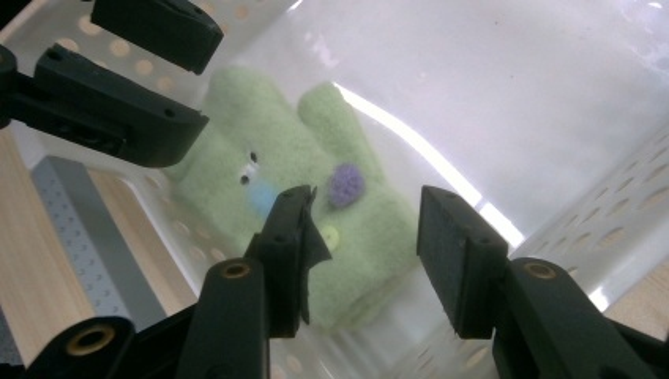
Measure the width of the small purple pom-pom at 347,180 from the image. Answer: 0.5 inches
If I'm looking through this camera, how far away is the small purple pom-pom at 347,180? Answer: 5.4 inches
